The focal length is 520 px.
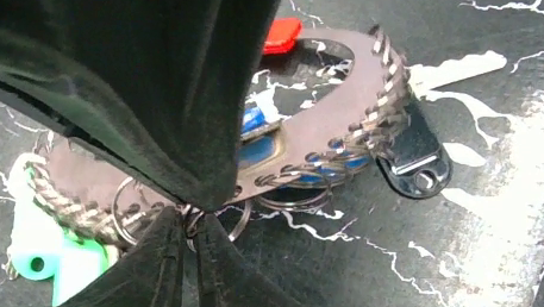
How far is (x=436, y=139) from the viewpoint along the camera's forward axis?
19.3cm

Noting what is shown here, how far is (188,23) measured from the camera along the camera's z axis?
87 millimetres

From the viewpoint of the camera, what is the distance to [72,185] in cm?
16.9

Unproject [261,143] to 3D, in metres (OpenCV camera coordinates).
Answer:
(-0.004, -0.003, 0.166)

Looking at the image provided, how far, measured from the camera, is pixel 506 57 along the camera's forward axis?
0.198 meters

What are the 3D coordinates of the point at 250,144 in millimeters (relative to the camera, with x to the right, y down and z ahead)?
(-7, -3, 167)

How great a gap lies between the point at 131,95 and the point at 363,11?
0.503 ft

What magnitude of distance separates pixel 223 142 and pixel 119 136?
36mm

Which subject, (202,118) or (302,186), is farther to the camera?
(302,186)

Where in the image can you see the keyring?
[333,106]

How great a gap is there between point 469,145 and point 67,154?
0.469 ft

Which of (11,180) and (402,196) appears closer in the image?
(402,196)

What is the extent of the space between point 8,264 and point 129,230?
8.1 centimetres

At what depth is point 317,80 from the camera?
20.6cm

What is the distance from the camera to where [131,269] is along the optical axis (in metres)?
0.093

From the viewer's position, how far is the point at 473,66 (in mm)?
199

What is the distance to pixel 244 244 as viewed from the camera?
193mm

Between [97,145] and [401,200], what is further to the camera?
[401,200]
